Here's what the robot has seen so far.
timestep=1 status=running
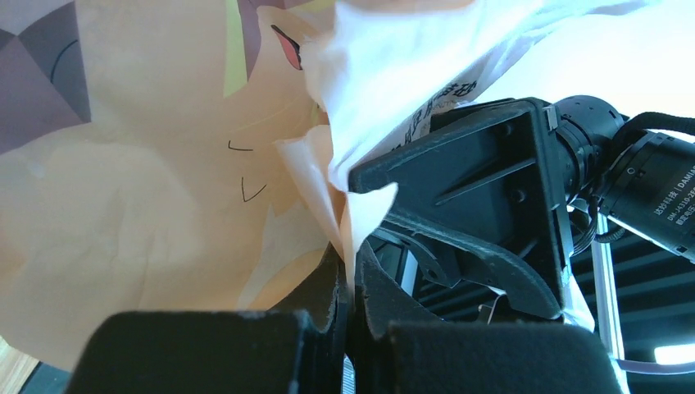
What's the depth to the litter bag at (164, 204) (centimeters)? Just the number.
15

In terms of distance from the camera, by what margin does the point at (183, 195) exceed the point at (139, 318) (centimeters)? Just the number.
12

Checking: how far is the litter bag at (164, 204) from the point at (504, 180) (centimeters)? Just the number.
14

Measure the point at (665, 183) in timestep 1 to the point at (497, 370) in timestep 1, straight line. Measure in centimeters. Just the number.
21

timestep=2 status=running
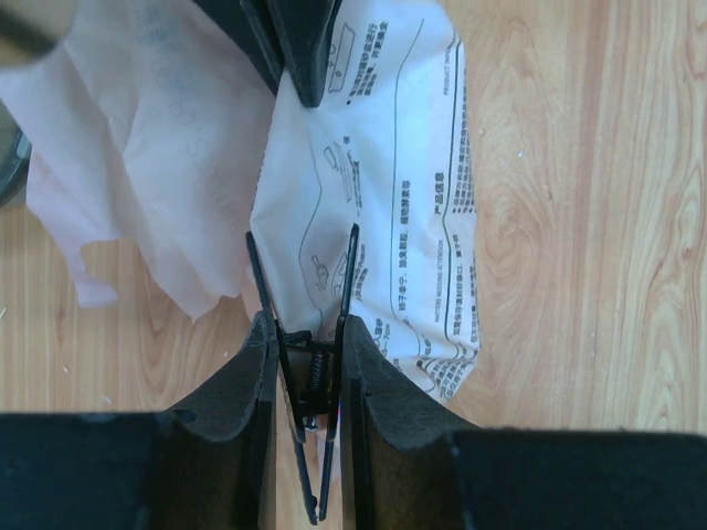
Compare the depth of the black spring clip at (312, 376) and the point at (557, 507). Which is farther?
black spring clip at (312, 376)

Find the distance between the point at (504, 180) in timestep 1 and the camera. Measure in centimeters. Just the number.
15

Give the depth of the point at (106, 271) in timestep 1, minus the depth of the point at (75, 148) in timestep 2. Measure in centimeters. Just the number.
-3

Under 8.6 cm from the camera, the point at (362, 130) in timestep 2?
No

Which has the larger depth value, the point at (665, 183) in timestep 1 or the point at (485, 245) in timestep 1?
point at (665, 183) in timestep 1

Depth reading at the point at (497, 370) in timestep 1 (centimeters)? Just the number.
3

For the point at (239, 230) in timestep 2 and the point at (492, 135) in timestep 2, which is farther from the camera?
point at (492, 135) in timestep 2

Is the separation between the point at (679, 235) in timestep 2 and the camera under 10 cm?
No

